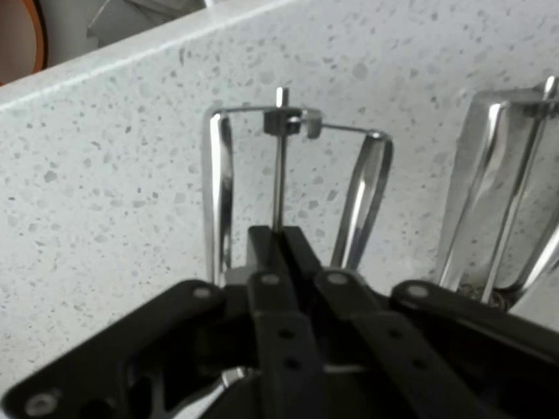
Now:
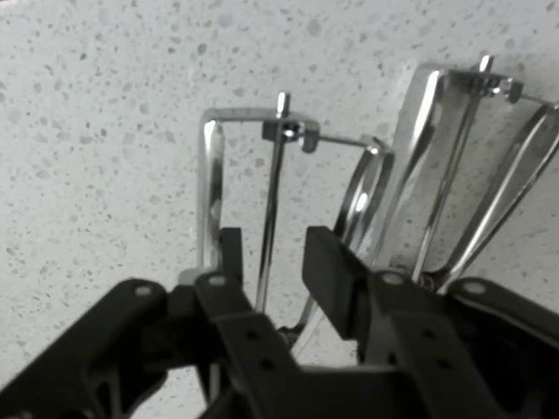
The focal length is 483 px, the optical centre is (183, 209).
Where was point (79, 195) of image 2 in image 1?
[137, 253]
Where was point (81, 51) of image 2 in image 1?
[126, 125]
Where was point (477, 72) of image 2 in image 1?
[542, 98]
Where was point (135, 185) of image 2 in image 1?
[190, 238]
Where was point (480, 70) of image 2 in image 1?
[544, 92]
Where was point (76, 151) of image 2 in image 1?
[130, 214]
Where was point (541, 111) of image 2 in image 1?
out of view
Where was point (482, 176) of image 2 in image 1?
[551, 190]
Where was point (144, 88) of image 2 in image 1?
[191, 150]
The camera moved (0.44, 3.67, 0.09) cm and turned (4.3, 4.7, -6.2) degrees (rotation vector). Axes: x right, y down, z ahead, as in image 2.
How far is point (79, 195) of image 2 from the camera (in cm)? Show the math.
Same point in image 1: (137, 253)
Lens distortion: small
Corrected for the turn = (137, 253) rotated by (-4.3, -4.7, 6.2) degrees = (89, 283)
Disparity in y = 283 - 195 = 88 px
Pixels from centre = 283 - 209 = 74 px
Depth = (focal length * move down - pixels from centre * move ahead) / disparity = (483 * 3.67 - 74 * 0.09) / 88 = (1772.61 - 6.66) / 88 = 1765.95 / 88 = 20.1 cm
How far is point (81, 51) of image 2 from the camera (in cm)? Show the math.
Same point in image 1: (126, 125)
Lens distortion: small
Corrected for the turn = (126, 125) rotated by (-4.3, -4.7, 6.2) degrees = (94, 153)
Disparity in y = 153 - 51 = 102 px
Pixels from centre = 153 - 209 = -56 px
Depth = (focal length * move down - pixels from centre * move ahead) / disparity = (483 * 3.67 - (-56) * 0.09) / 102 = (1772.61 - (-5.04)) / 102 = 1777.65 / 102 = 17.4 cm
